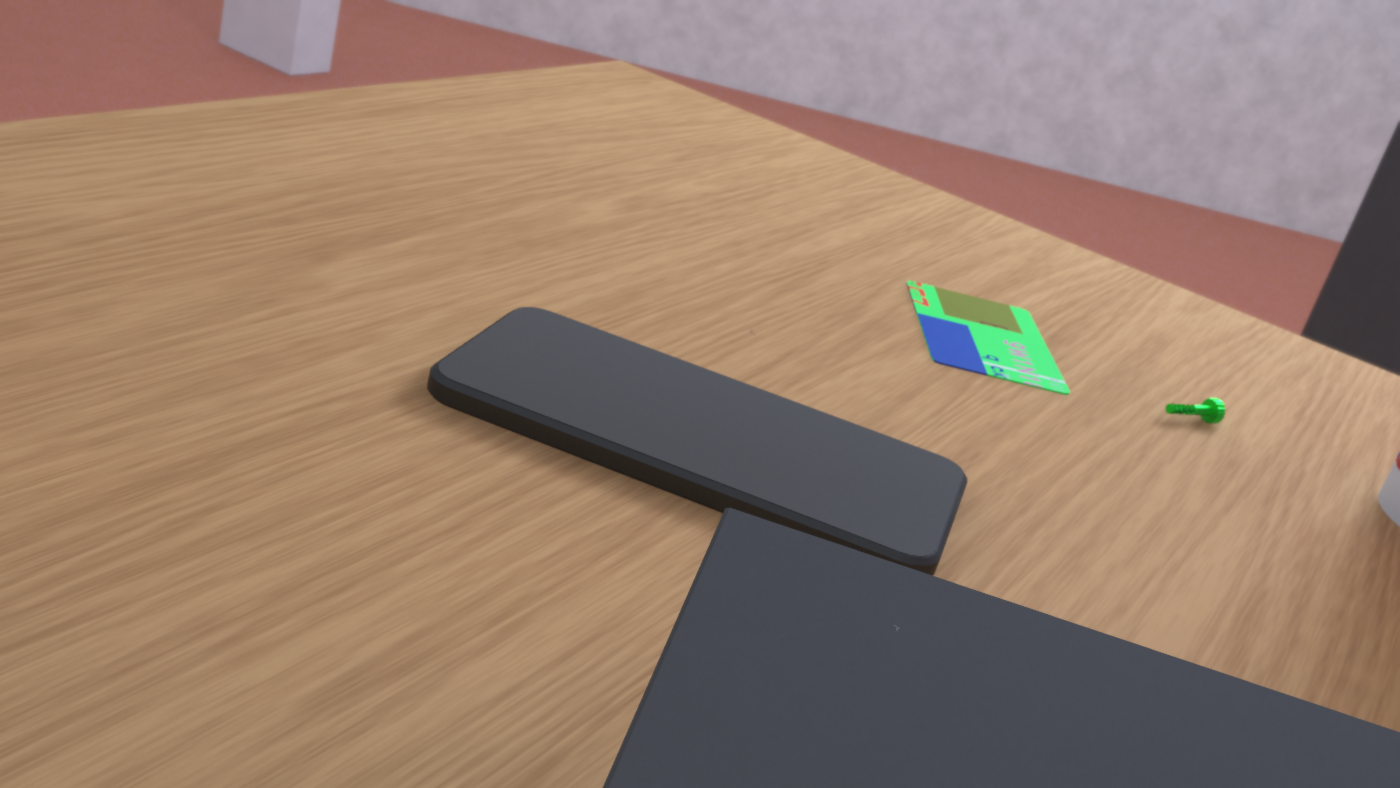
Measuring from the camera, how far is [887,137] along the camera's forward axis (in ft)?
12.423

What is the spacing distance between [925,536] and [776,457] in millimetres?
49

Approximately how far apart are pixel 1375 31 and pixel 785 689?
407.5 cm

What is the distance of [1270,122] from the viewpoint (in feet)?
12.806

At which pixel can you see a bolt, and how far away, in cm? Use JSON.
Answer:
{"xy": [1205, 410], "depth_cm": 56.7}

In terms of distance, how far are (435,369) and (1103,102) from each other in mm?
3695

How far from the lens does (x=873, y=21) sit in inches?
148.50

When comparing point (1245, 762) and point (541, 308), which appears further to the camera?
point (541, 308)

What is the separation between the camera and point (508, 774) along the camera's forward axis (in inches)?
11.55

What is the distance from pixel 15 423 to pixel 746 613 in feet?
0.681

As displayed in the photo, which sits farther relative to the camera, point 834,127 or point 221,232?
point 834,127

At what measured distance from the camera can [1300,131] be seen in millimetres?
3915

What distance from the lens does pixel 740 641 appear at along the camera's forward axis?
23.9 centimetres

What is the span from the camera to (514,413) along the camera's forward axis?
0.418m

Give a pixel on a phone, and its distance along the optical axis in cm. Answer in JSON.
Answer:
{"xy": [703, 435], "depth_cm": 43.2}

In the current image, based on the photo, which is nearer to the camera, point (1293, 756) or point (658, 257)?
point (1293, 756)

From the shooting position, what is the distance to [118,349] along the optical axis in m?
0.406

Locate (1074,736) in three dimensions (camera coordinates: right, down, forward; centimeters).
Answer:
(5.9, 5.4, 23.9)

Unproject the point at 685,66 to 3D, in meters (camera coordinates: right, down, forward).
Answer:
(-0.037, -0.827, 3.809)
